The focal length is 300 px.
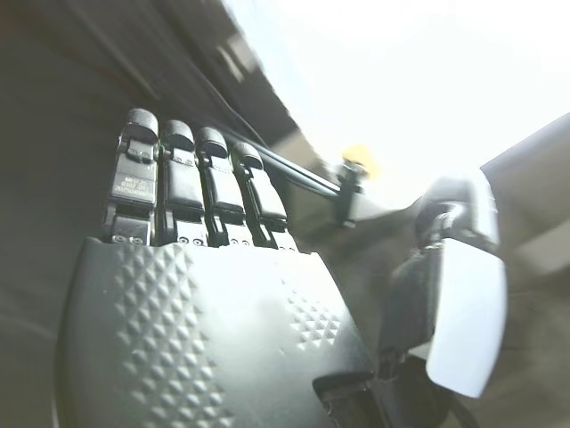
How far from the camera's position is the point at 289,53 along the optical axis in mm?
457

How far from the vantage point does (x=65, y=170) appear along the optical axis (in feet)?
1.37

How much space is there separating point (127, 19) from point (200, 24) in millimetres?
221

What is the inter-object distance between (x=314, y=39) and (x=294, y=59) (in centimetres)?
4.2

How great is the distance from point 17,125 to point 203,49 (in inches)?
20.26

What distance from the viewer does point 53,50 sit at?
427 millimetres

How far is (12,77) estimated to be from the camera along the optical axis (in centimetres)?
37.5

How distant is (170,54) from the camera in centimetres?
65.3

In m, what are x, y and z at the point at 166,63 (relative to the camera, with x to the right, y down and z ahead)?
(-0.278, -0.372, 0.634)

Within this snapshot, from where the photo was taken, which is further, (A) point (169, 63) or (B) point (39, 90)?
(A) point (169, 63)

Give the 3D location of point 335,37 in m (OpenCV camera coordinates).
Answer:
(0.065, -0.311, 0.459)

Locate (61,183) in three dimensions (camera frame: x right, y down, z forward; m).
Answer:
(-0.329, -0.073, 0.409)

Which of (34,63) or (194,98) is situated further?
(194,98)

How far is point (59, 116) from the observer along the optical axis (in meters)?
0.42

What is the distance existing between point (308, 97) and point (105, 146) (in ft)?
1.14

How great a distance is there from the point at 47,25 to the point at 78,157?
20.0 centimetres

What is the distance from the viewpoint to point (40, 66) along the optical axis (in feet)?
1.34

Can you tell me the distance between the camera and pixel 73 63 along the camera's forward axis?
0.45m

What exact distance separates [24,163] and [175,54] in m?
0.44

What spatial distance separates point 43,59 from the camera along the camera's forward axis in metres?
0.41

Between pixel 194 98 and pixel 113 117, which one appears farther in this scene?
pixel 194 98
